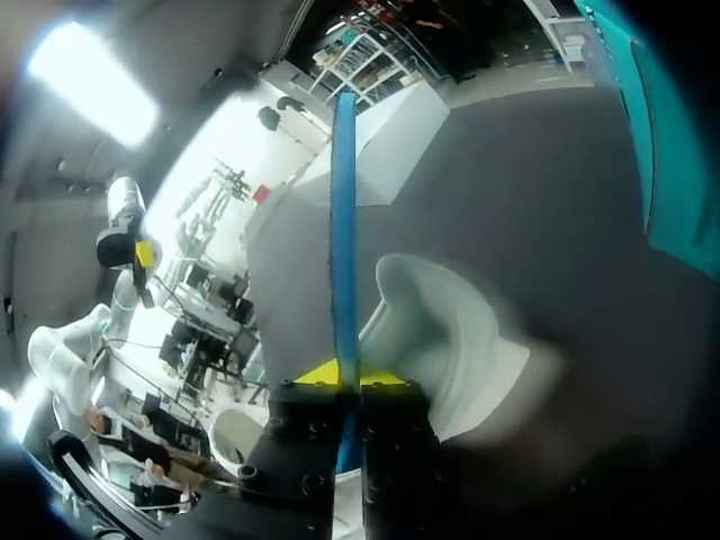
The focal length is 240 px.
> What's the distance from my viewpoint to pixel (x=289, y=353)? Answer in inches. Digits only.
15.4
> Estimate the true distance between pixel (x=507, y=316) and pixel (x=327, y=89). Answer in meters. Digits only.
5.542
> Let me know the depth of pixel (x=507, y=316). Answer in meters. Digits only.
0.159
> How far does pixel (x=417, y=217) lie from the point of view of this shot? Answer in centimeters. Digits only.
31.4
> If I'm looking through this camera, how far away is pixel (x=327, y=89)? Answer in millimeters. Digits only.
3970
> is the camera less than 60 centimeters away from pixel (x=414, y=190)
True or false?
true
